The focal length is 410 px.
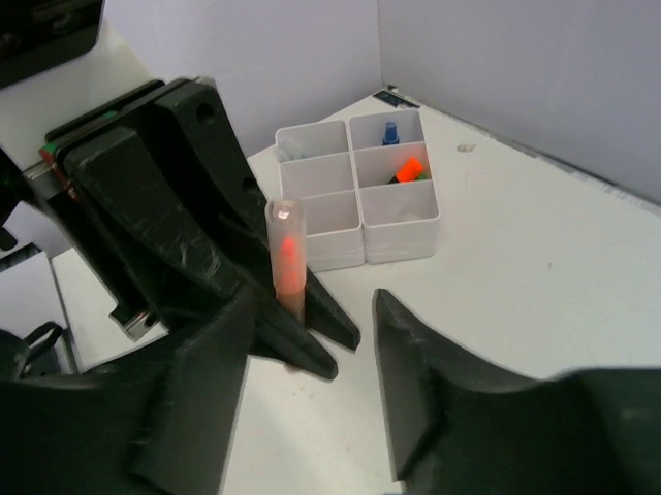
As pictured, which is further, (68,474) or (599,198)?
(599,198)

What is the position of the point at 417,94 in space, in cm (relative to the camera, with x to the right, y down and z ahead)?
(17.7, -32.5, 82.0)

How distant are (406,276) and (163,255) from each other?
0.408 meters

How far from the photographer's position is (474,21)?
2.086ft

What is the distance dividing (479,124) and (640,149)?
0.262 meters

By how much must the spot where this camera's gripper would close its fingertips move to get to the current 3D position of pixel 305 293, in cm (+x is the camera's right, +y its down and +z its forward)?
(-0.4, 0.0, 1.7)

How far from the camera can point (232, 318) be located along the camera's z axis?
0.376 feet

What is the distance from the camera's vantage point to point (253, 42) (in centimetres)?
67.9

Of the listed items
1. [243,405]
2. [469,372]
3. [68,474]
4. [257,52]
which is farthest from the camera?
[257,52]

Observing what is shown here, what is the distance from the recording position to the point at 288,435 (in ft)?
1.327

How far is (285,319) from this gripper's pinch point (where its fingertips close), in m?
0.015

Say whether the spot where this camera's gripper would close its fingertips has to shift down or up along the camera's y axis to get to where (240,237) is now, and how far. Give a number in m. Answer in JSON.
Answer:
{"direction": "up", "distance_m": 0.023}

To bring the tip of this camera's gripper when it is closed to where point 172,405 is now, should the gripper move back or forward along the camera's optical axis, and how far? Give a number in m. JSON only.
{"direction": "back", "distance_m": 0.079}

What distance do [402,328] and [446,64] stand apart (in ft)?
2.444

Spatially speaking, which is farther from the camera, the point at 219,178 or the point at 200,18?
the point at 200,18

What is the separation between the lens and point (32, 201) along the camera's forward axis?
0.194 metres

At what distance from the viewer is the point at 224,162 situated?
6.12 inches

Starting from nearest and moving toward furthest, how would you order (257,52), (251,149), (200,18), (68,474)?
(68,474) → (200,18) → (257,52) → (251,149)

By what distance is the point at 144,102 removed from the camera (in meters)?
0.142

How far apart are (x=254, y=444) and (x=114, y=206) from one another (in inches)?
13.57

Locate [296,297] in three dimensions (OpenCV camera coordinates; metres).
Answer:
(-0.013, 0.017, 0.153)

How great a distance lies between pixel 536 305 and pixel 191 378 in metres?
0.466

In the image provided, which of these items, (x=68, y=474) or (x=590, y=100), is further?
(x=590, y=100)

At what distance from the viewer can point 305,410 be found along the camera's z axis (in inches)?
16.49

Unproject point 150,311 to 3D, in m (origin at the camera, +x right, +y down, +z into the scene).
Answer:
(-0.082, 0.027, 0.184)

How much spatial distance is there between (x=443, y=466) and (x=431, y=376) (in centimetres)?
1.4

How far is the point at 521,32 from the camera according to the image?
58.8 centimetres
